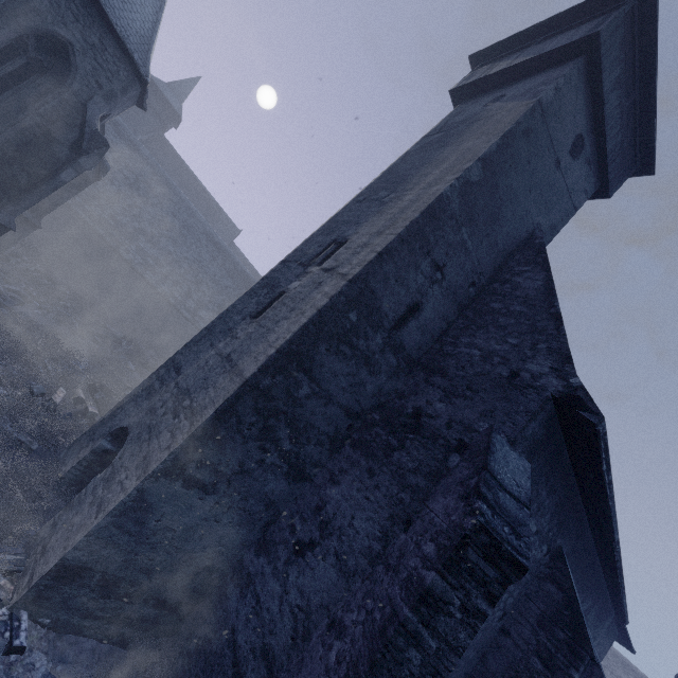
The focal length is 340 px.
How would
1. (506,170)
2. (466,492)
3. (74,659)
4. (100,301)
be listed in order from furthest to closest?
1. (100,301)
2. (506,170)
3. (74,659)
4. (466,492)

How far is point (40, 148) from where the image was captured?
8.55 metres

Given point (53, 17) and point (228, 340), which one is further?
point (53, 17)

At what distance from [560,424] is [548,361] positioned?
1037mm

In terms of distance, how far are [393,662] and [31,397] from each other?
8636mm

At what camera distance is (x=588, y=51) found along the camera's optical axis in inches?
282

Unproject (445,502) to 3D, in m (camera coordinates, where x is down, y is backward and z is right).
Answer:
(2.10, -4.35, 1.37)

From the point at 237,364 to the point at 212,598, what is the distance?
12.9ft

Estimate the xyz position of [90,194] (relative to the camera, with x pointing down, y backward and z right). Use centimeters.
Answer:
(-852, -1997, -1463)

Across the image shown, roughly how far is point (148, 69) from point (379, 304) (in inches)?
387

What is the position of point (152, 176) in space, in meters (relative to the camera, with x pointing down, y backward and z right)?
(-11.90, -24.81, -13.69)

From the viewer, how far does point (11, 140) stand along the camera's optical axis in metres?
8.27

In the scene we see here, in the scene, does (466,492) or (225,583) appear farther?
(225,583)

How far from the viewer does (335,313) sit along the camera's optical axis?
5613 millimetres

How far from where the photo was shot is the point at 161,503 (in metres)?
4.91

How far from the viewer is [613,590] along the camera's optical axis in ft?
32.6

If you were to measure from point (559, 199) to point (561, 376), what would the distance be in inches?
205

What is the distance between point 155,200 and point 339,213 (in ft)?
70.6

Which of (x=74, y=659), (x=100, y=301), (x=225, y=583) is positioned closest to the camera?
(x=74, y=659)

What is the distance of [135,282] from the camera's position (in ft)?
70.1

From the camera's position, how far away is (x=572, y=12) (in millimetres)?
8000

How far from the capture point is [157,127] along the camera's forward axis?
1348 inches

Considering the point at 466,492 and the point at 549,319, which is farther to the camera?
the point at 549,319
